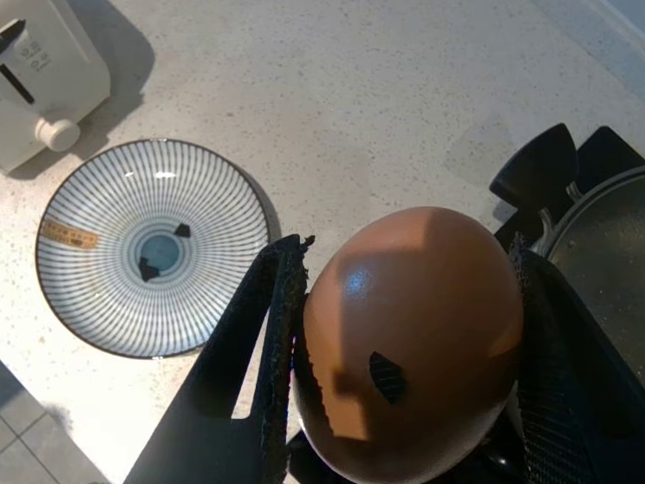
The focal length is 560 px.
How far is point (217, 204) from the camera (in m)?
0.462
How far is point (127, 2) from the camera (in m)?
0.509
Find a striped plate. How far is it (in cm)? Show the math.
Position in the image: (153, 224)
Edge pixels: (84, 340), (205, 148)
Size in the image = √((205 - 84)² + (340 - 148)²) = 227 px
True size ≈ 17.9 cm
Depth = focal length · true size / size in the image = 560 · 17.9 / 227 = 44.2 cm
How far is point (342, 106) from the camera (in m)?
0.503
